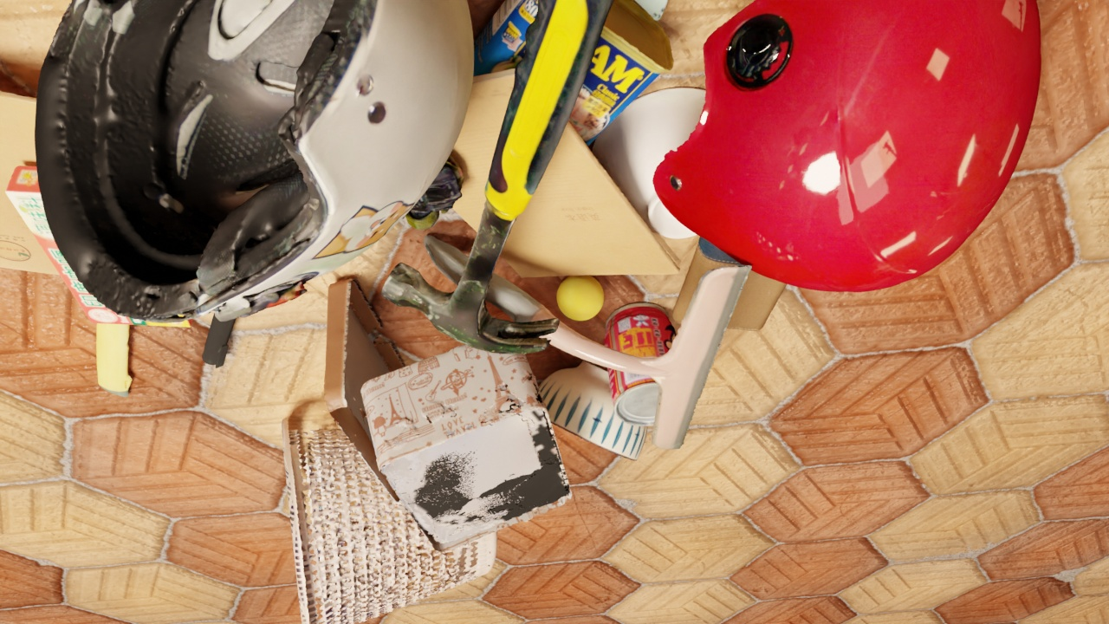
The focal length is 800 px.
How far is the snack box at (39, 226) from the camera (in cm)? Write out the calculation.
Edges: (18, 165), (179, 327)
Actual size across the line of sight ≈ 16.5 cm
Apparent size = √((179 - 18)² + (327 - 165)²) = 228 px
Distance from the camera = focal length · actual size / apparent size = 800 · 16.5 / 228 = 57.9 cm
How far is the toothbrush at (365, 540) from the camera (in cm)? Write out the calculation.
Edges: (308, 540), (409, 540)
Actual size across the line of sight ≈ 13.0 cm
Apparent size = 409 - 308 = 101 px
Distance from the camera = focal length · actual size / apparent size = 800 · 13.0 / 101 = 103.0 cm
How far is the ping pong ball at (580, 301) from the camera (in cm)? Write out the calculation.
Edges: (556, 298), (604, 298)
Actual size across the line of sight ≈ 4.1 cm
Apparent size = 604 - 556 = 48 px
Distance from the camera = focal length · actual size / apparent size = 800 · 4.1 / 48 = 68.3 cm
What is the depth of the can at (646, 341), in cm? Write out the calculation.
Edges: (651, 303), (624, 420)
Actual size across the line of sight ≈ 10.8 cm
Apparent size = √((651 - 624)² + (420 - 303)²) = 120 px
Distance from the camera = focal length · actual size / apparent size = 800 · 10.8 / 120 = 72.0 cm
